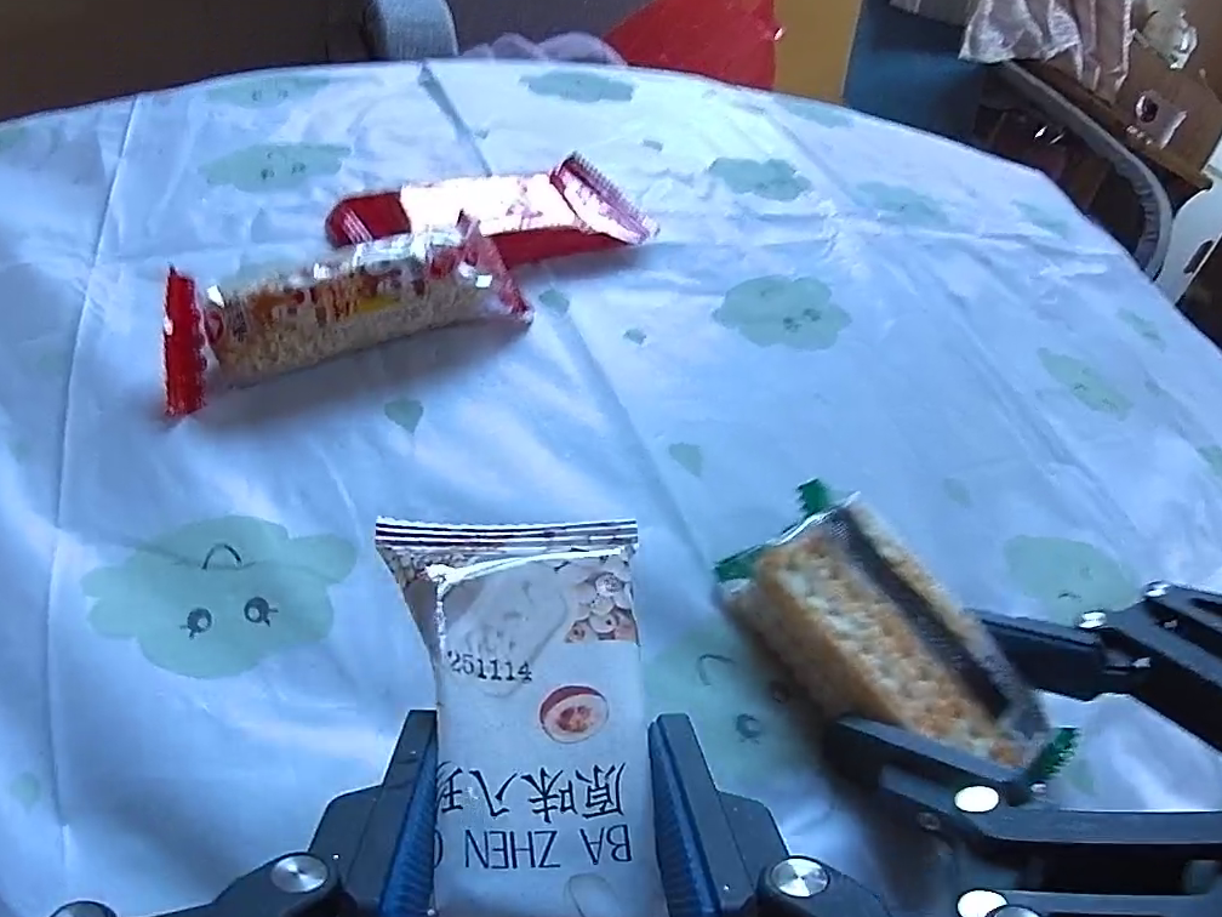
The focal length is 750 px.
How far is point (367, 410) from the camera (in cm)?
21.2
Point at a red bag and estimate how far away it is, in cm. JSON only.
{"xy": [709, 7], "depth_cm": 58.0}
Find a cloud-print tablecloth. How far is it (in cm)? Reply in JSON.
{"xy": [261, 468], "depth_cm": 19.2}
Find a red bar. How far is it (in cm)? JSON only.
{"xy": [515, 214], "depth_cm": 26.3}
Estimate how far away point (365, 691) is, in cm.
16.0
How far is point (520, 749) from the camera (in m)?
0.110
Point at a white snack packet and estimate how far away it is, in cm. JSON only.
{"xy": [527, 638], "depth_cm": 12.2}
